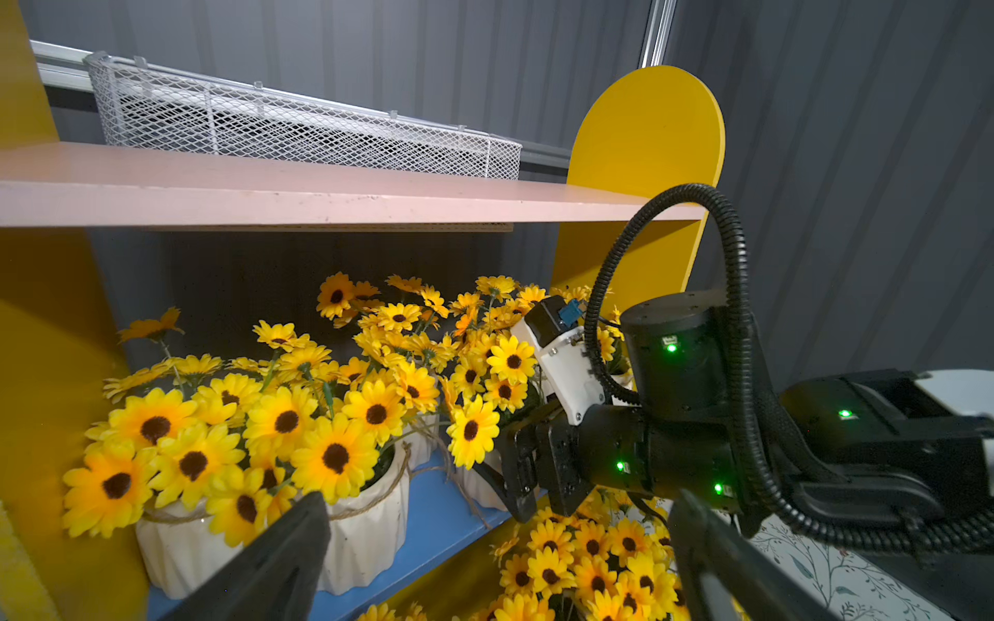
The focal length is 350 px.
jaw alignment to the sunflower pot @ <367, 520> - left 8.9 cm, down 14.1 cm
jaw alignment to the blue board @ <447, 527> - left 4.4 cm, down 21.0 cm
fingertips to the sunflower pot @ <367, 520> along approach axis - 9.0 cm
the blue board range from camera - 30.6 cm
